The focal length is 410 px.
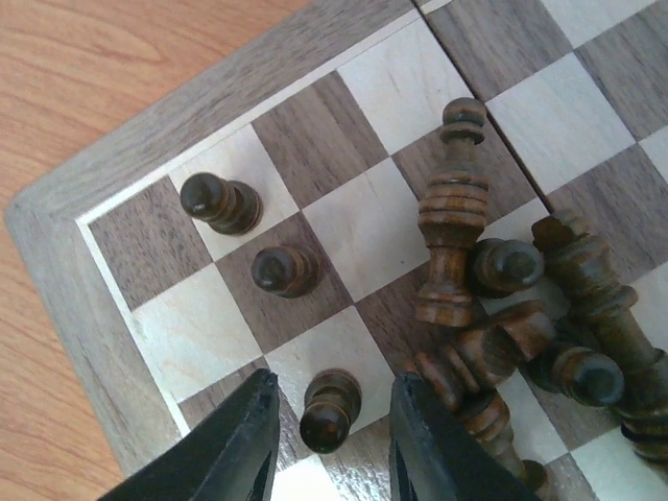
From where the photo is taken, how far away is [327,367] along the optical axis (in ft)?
0.374

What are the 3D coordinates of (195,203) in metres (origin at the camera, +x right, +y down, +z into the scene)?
(-0.032, -0.010, 0.094)

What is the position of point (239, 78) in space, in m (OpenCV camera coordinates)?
(-0.028, -0.051, 0.122)

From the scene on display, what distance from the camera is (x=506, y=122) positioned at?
0.113 metres

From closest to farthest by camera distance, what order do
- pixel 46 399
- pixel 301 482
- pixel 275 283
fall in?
pixel 275 283, pixel 301 482, pixel 46 399

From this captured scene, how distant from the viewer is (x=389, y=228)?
0.375 feet

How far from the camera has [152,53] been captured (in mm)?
154

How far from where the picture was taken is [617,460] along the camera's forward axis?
0.104 metres

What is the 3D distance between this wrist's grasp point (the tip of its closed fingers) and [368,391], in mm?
20

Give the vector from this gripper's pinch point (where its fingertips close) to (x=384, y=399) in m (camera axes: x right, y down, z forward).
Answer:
(0.012, 0.009, 0.016)

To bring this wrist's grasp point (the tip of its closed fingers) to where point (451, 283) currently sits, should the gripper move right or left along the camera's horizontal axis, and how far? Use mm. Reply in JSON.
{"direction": "right", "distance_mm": 27}

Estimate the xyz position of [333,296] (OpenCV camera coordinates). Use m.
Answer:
(0.000, 0.014, 0.115)

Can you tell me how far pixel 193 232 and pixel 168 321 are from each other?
0.090 feet

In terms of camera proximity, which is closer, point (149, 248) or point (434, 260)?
point (434, 260)

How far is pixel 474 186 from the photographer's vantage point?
0.099 m

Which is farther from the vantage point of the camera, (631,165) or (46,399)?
(46,399)

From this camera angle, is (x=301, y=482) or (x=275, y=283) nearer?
(x=275, y=283)

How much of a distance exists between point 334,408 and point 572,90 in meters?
0.105

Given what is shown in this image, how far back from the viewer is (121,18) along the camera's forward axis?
157 millimetres

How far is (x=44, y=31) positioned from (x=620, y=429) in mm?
237

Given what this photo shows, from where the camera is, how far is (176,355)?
11.9 centimetres

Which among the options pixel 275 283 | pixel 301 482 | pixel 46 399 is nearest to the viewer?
pixel 275 283

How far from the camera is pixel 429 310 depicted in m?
0.099

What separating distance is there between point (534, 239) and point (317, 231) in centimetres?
5.8

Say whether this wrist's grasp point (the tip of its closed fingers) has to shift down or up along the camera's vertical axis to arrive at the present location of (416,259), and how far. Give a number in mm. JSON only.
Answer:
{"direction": "up", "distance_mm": 30}

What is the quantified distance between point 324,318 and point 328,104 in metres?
0.062

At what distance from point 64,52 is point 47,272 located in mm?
92
